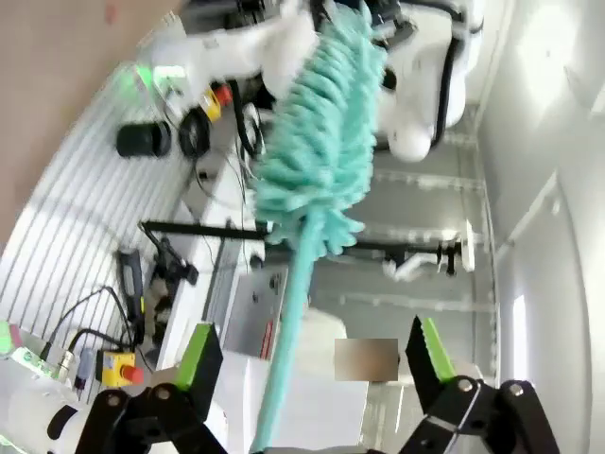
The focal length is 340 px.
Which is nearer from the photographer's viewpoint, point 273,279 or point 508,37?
point 273,279

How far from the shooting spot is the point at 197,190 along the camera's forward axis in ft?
3.42

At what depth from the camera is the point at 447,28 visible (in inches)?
123.48

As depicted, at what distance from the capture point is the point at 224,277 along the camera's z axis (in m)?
1.06

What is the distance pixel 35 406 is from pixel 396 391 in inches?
100.43

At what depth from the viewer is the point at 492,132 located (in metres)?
3.39

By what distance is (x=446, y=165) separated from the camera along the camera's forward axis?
11.577ft

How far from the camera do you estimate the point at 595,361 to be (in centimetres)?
130.9

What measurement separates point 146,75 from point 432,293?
9.006ft

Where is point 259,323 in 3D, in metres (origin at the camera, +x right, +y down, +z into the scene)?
(-0.164, 0.263, 1.086)

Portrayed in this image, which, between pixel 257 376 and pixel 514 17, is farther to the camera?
pixel 514 17

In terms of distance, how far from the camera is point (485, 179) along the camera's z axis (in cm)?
345.0

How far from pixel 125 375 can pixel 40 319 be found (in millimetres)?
240

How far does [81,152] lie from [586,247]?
2375mm

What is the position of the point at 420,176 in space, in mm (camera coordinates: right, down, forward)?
(1175, -703, 3445)

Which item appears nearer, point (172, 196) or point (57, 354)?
point (57, 354)

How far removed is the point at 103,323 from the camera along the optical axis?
0.65 metres

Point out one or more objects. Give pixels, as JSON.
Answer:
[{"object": "duster handle", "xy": [287, 330]}]
